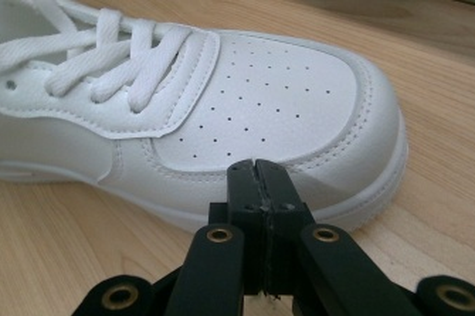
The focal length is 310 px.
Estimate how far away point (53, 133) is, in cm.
13.6
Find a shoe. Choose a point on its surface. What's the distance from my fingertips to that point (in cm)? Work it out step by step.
Where the fingertips would meet: pixel (253, 187), depth ≈ 11.2 cm
Shoe: pixel (105, 99), depth ≈ 12.6 cm
Forward = object depth − fingertip depth = 12.6 − 11.2 = 1.4 cm
Right of the fingertips ≈ -6.0 cm
Down from the fingertips ≈ -3.5 cm
Straight-line distance = √(forward² + right² + down²) = √(1.4² + (-6.0)² + (-3.5)²) = 7.1 cm
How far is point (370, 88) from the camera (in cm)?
11.4
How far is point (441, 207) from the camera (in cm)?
13.4
